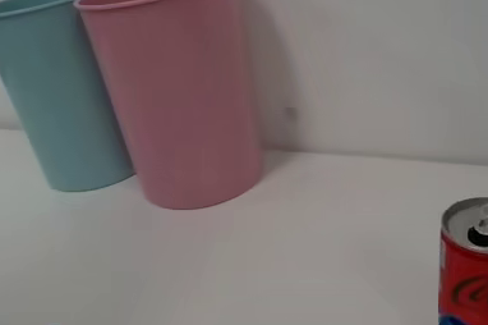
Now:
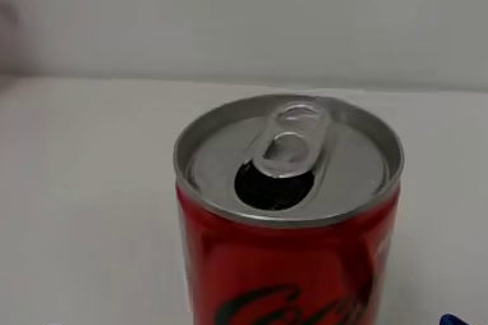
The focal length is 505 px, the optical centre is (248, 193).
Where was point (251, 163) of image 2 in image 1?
[473, 227]
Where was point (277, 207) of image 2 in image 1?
[484, 246]
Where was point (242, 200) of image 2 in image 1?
[469, 241]
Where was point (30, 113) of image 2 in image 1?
[307, 178]
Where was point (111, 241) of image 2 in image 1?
[374, 260]
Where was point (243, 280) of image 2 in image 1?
[468, 273]
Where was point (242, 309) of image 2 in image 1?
[466, 285]
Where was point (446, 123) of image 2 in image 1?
out of view
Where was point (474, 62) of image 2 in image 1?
out of view
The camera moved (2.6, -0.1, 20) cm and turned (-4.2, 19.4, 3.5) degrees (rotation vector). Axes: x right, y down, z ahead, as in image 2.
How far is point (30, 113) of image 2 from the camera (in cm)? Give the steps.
Same point in image 1: (307, 178)
Lens distortion: small
Corrected for the turn = (307, 178) rotated by (4.2, -19.4, -3.5) degrees = (132, 142)
Disparity in x = 132 − 30 = 102 px
Pixels from centre = 132 − 248 = -116 px
Depth = (focal length × move right − pixels from centre × move ahead) ÷ disparity = (505 × 2.6 − (-116) × 20) ÷ 102 = (1313 − (-2320)) ÷ 102 = 3633 ÷ 102 = 35.6 cm
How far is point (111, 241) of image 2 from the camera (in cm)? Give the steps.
Same point in image 1: (374, 260)
Lens distortion: small
Corrected for the turn = (374, 260) rotated by (4.2, -19.4, -3.5) degrees = (203, 219)
Disparity in x = 203 − 111 = 92 px
Pixels from centre = 203 − 248 = -45 px
Depth = (focal length × move right − pixels from centre × move ahead) ÷ disparity = (505 × 2.6 − (-45) × 20) ÷ 92 = (1313 − (-900)) ÷ 92 = 2213 ÷ 92 = 24.1 cm
